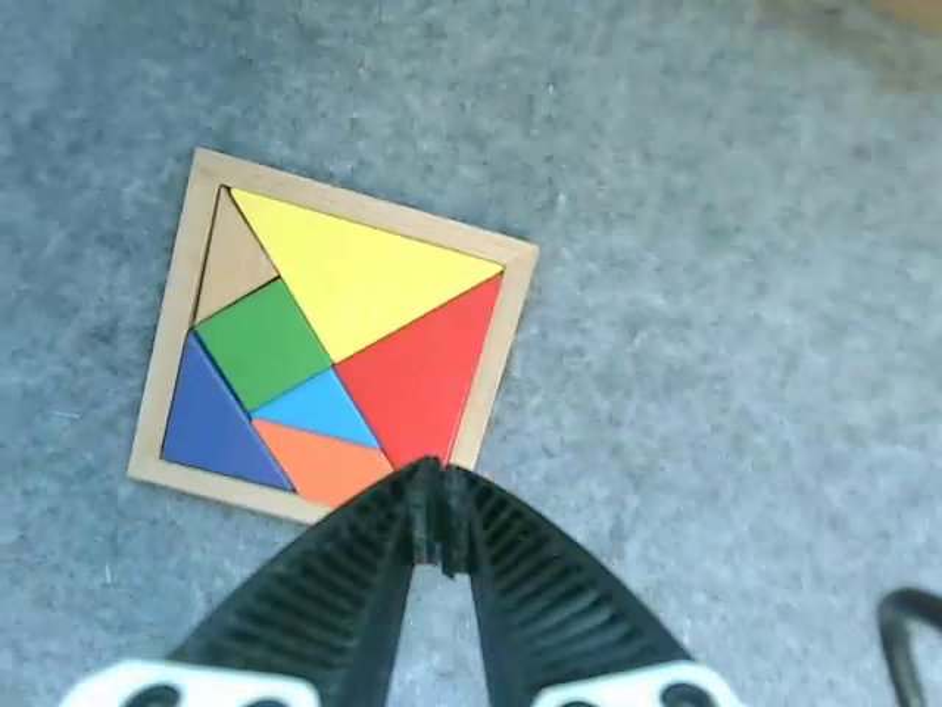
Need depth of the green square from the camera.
~0.231 m
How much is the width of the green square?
~0.035 m
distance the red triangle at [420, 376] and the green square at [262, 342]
~0.056 m
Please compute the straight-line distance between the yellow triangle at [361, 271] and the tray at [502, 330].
~0.053 m
